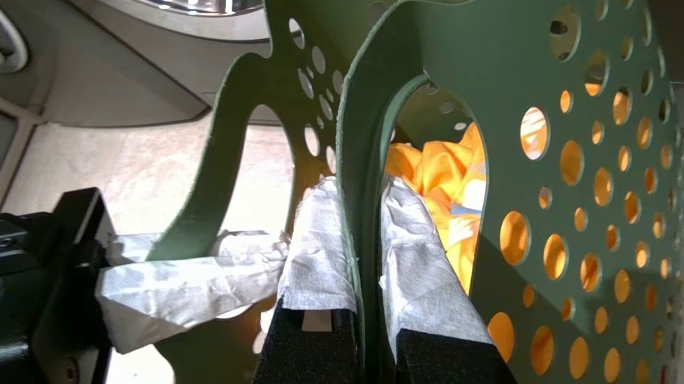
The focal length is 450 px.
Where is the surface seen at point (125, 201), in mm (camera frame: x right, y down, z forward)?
(-556, 25, 1128)

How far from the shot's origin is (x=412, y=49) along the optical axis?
0.125 m

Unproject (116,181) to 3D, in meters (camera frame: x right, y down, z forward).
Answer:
(-0.600, -0.028, 1.168)

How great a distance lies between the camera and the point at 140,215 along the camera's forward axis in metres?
1.089

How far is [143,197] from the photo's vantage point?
3.626 feet

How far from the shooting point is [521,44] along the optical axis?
152 millimetres

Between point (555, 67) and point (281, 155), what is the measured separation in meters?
0.793

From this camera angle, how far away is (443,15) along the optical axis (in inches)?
5.18

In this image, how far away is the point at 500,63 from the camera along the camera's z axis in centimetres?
14.7

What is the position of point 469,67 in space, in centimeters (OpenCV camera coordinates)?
(3.8, -3.7, 13.8)

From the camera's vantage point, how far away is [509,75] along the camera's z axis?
14.9cm

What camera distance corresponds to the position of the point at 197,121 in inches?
43.38

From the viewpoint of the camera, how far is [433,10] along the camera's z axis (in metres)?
0.130
